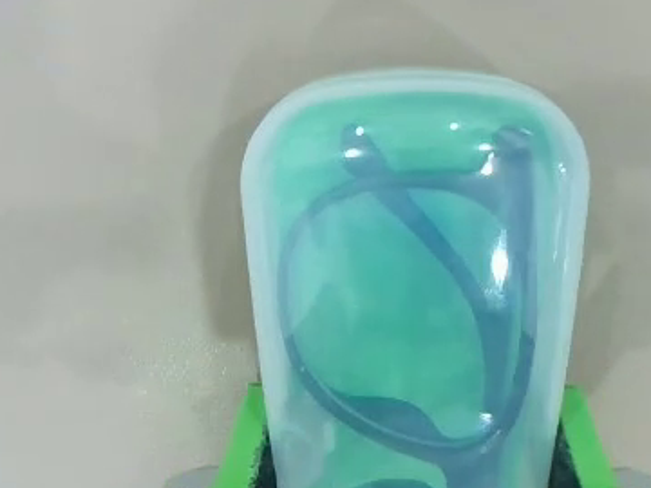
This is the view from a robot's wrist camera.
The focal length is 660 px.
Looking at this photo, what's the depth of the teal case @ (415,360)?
approximately 11.9cm
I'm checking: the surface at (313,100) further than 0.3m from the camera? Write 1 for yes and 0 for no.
0
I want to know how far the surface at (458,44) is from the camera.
approximately 12.5cm
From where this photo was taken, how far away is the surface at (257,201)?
approximately 11.9cm
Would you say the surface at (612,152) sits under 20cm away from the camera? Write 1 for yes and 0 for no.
1
